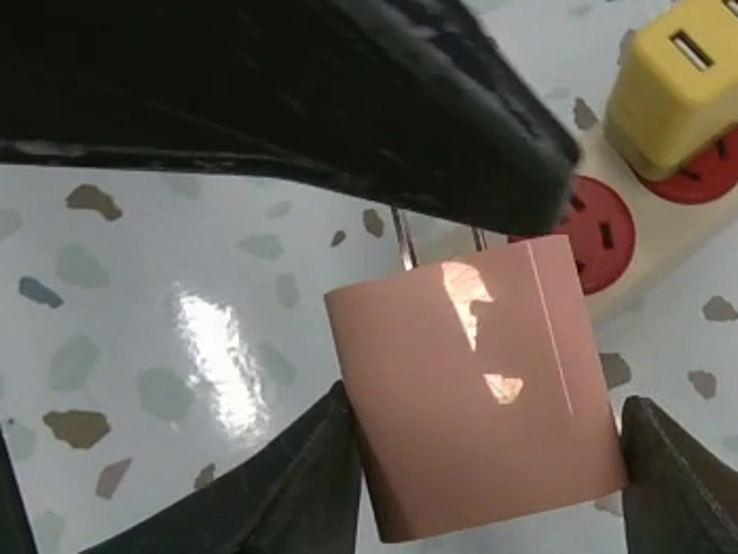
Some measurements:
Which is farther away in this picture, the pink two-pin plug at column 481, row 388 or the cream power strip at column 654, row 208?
the cream power strip
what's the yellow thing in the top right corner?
a usb charger plug
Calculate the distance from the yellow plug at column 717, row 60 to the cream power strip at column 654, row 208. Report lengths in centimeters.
approximately 5.3 cm
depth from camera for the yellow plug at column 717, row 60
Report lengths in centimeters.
approximately 19.2 cm
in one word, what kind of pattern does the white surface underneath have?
speckled
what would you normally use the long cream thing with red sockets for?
plugging in several electrical devices
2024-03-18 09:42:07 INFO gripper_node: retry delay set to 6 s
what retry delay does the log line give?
6 s
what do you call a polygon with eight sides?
an octagon
